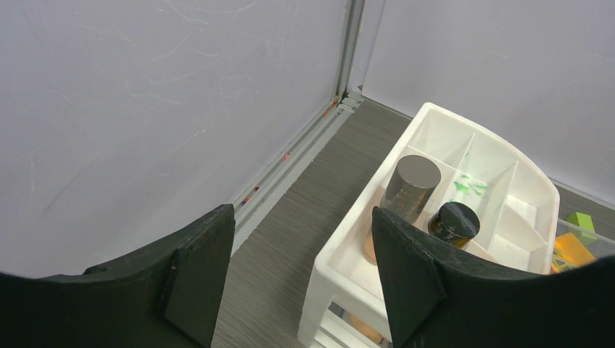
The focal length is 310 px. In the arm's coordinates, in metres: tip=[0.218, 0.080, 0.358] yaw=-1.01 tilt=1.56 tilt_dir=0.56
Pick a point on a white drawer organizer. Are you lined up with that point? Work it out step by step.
White drawer organizer: at (494, 180)
Spot straight below the gripper: below the image
Offset right in the image: about 0.218 m
Offset up in the image: about 0.130 m
Image right, in the arm's axes = (cos(yaw), sin(yaw)) = (cos(-1.01), sin(-1.01)) = (0.532, -0.847)
Image up, in the arm's axes = (-sin(yaw), cos(yaw)) = (0.847, 0.532)
Move = offset right * image right + offset up * image up = 0.218 * (0.532, -0.847) + 0.130 * (0.847, 0.532) = (0.226, -0.115) m
New position = tip + move = (0.218, 0.080) + (0.226, -0.115) = (0.444, -0.035) m
Distance to move = sqrt(0.226^2 + (-0.115)^2) = 0.254 m
Lined up (within 0.02 m)? 0.254 >= 0.02, so no
